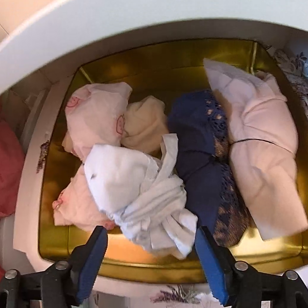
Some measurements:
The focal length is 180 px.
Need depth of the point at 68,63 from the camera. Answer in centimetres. around 31.3 centimetres
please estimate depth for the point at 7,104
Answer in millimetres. around 347 millimetres
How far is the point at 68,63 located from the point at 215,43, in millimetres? around 279 millimetres
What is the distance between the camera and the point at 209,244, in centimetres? around 8.6 centimetres
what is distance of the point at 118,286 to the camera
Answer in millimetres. around 135 millimetres
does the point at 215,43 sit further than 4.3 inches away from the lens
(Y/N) Y
